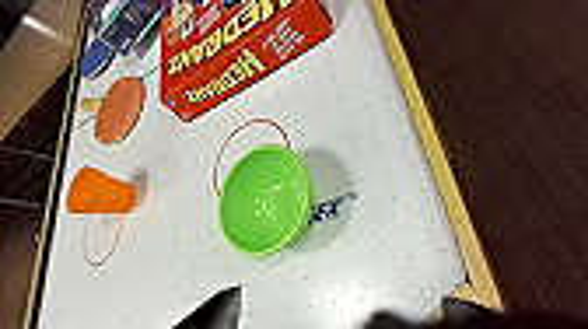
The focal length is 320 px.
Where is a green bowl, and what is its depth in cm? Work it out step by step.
Pixel: (264, 201)
Edge pixels: (222, 199), (309, 199)
Apparent span = 309 - 222 = 87 px
True span ≈ 9.1 cm
Depth = focal length * true span / apparent span = 320 * 9.1 / 87 = 33.5 cm
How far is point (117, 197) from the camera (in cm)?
49.0
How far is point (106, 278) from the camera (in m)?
0.50
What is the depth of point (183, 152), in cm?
48.0
